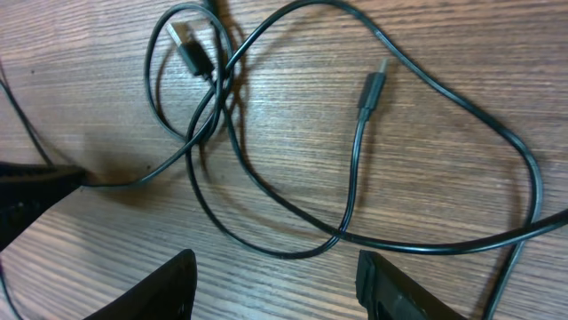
Input: In image space from the wrist cam, does the gripper go up or down toward the small plug located at <190, 49>? Reply in plain English.
Output: To line up on the small plug located at <190, 49>, the camera view shows the gripper should go up.
Input: Sideways adjustment for the small plug located at <190, 49>, in inches? A rough figure will do. Reply in plain English.
Output: With respect to the gripper tips, the lateral displacement of the small plug located at <190, 49> is 2 inches left.
Input: Work out how far the small plug located at <190, 49> is from the camera's viewpoint. (in inches) A rough figure will do. Reply in plain English.
Output: The depth at the small plug located at <190, 49> is 6 inches.
